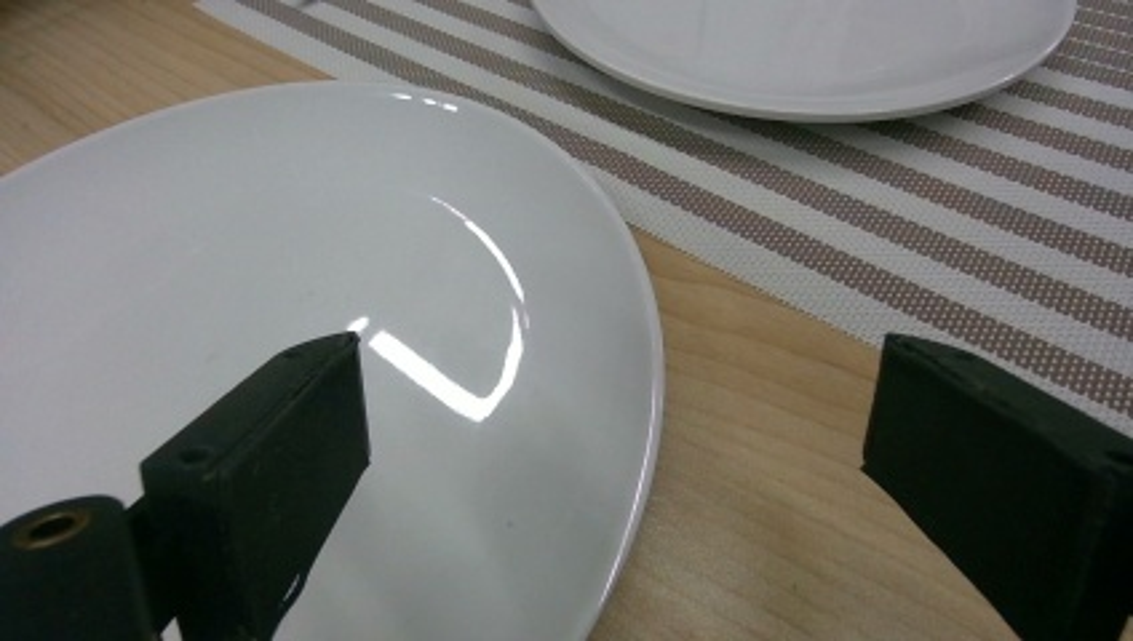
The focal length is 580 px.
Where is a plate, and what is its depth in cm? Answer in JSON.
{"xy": [808, 60], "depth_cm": 21.1}
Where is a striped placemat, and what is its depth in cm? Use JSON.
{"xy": [933, 225], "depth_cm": 17.0}
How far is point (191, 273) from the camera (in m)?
0.17
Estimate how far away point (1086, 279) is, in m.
0.16
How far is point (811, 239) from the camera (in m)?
0.17
